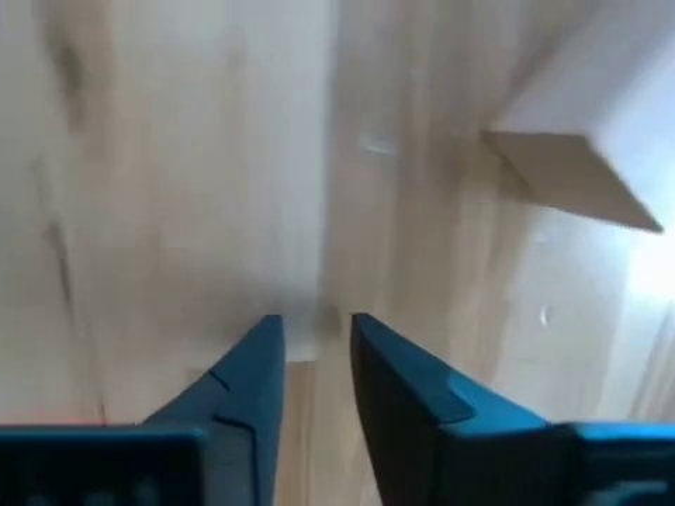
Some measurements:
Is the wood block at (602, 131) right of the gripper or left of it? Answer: Right.
